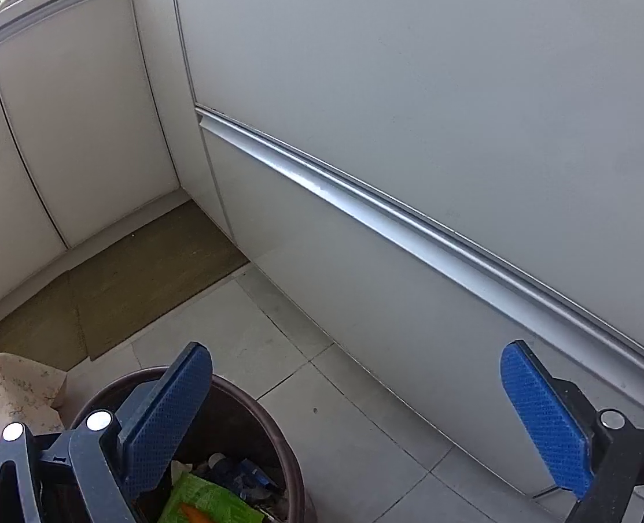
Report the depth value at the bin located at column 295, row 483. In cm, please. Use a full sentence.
Seen from the camera, the bin located at column 295, row 483 lies at a depth of 24.2 centimetres.

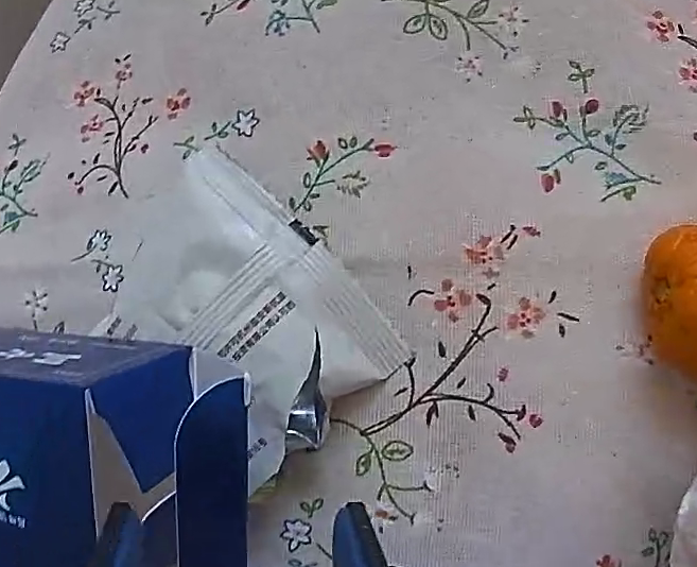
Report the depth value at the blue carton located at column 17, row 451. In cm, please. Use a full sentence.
Seen from the camera, the blue carton located at column 17, row 451 lies at a depth of 13.7 centimetres.

